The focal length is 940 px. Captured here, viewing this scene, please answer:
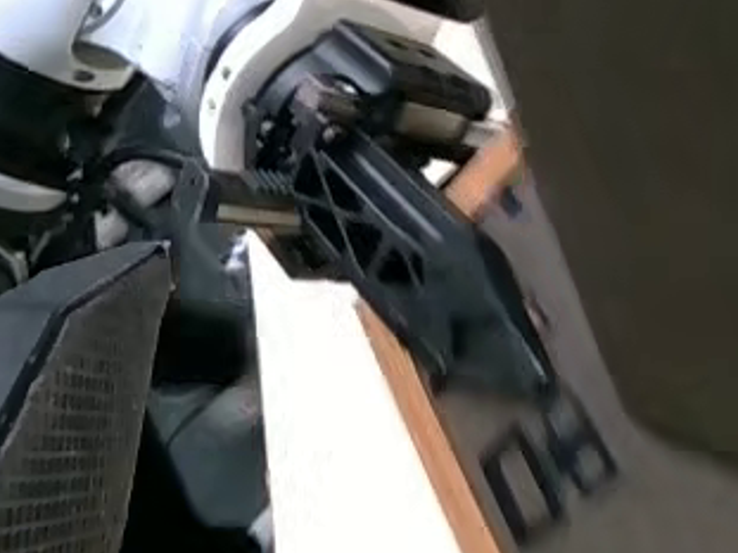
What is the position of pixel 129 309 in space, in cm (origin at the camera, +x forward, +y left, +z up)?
(8.9, 2.2, -0.3)

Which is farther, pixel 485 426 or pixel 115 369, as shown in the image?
pixel 485 426

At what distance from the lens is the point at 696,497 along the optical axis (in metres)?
0.190

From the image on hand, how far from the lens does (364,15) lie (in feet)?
0.724

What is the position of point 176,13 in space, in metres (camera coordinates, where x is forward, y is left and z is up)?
(0.264, 0.055, 0.076)

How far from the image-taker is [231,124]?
231 mm

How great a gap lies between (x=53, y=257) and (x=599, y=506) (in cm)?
22.9

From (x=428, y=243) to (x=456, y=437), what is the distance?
0.207ft

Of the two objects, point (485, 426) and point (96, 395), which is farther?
point (485, 426)

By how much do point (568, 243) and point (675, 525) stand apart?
0.072 metres

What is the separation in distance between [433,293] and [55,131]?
0.182 meters

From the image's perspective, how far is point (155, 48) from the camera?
272 mm

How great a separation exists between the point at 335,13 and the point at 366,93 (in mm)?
26

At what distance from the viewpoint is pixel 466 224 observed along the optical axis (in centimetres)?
17.8

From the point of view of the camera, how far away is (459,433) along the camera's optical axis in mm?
222

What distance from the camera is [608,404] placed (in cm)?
19.8

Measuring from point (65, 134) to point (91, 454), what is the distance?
10.03 inches

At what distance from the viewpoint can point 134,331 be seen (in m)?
0.091

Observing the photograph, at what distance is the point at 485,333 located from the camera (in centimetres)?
17.8

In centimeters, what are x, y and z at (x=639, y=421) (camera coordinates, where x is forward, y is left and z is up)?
(19.4, -5.6, -2.9)
